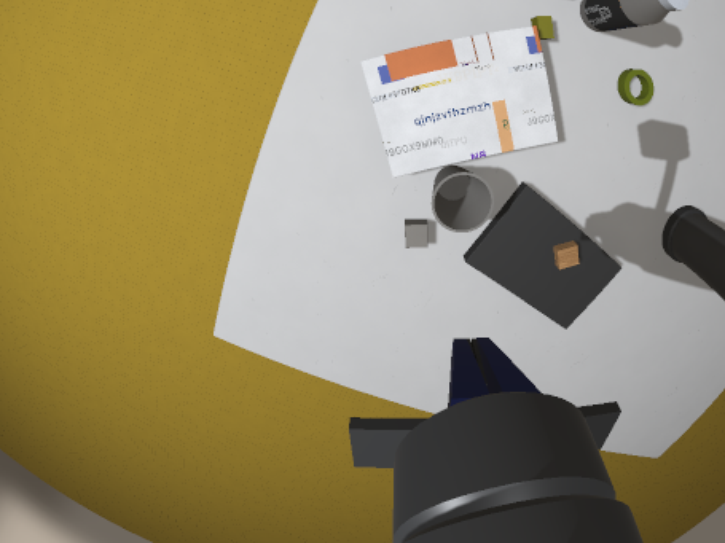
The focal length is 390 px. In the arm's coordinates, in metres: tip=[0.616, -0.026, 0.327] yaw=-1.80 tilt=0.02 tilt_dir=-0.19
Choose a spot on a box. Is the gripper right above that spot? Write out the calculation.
Box: pixel (461, 99)
Going straight down, the gripper lands at: (424, 173)
Error right in the image ≈ 0.035 m
Error up in the image ≈ 0.095 m
Image right, in the arm's axes = (cos(yaw), sin(yaw)) = (cos(-1.80), sin(-1.80)) = (-0.227, -0.974)
Image up, in the arm's axes = (-sin(yaw), cos(yaw)) = (0.974, -0.227)
Move = error right × image right + error up × image up = 0.035 × (-0.227, -0.974) + 0.095 × (0.974, -0.227) = (0.085, -0.056) m
Goal = tip + move = (0.616, -0.026) + (0.085, -0.056) = (0.701, -0.082) m
Distance to move = √(0.085² + (-0.056)²) = 0.102 m
Lined up (within 0.02 m)? 0.102 ≥ 0.02, so no
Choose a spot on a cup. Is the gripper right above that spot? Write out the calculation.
Cup: pixel (461, 199)
Going straight down, the gripper lands at: (424, 173)
Error right in the image ≈ 0.045 m
Error up in the image ≈ -0.031 m
Image right, in the arm's axes = (cos(yaw), sin(yaw)) = (cos(-1.80), sin(-1.80)) = (-0.227, -0.974)
Image up, in the arm's axes = (-sin(yaw), cos(yaw)) = (0.974, -0.227)
Move = error right × image right + error up × image up = 0.045 × (-0.227, -0.974) + (-0.031) × (0.974, -0.227) = (-0.040, -0.037) m
Goal = tip + move = (0.616, -0.026) + (-0.040, -0.037) = (0.576, -0.063) m
Distance to move = √((-0.040)² + (-0.037)²) = 0.054 m
Lined up (within 0.02 m)? 0.054 ≥ 0.02, so no
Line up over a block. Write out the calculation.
Block: pixel (416, 233)
Going straight down, the gripper lands at: (424, 173)
Error right in the image ≈ -0.011 m
Error up in the image ≈ -0.069 m
Image right, in the arm's axes = (cos(yaw), sin(yaw)) = (cos(-1.80), sin(-1.80)) = (-0.227, -0.974)
Image up, in the arm's axes = (-sin(yaw), cos(yaw)) = (0.974, -0.227)
Move = error right × image right + error up × image up = -0.011 × (-0.227, -0.974) + (-0.069) × (0.974, -0.227) = (-0.065, 0.026) m
Goal = tip + move = (0.616, -0.026) + (-0.065, 0.026) = (0.551, 0.000) m
Distance to move = √((-0.065)² + 0.026²) = 0.070 m
Lined up to begin with (within 0.02 m)? 0.070 ≥ 0.02, so no
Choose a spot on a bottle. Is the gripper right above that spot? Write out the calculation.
Bottle: pixel (633, 3)
Going straight down, the gripper lands at: (424, 173)
Error right in the image ≈ 0.196 m
Error up in the image ≈ 0.212 m
Image right, in the arm's axes = (cos(yaw), sin(yaw)) = (cos(-1.80), sin(-1.80)) = (-0.227, -0.974)
Image up, in the arm's axes = (-sin(yaw), cos(yaw)) = (0.974, -0.227)
Move = error right × image right + error up × image up = 0.196 × (-0.227, -0.974) + 0.212 × (0.974, -0.227) = (0.162, -0.239) m
Goal = tip + move = (0.616, -0.026) + (0.162, -0.239) = (0.778, -0.265) m
Distance to move = √(0.162² + (-0.239)²) = 0.289 m
Lined up (within 0.02 m)? 0.289 ≥ 0.02, so no
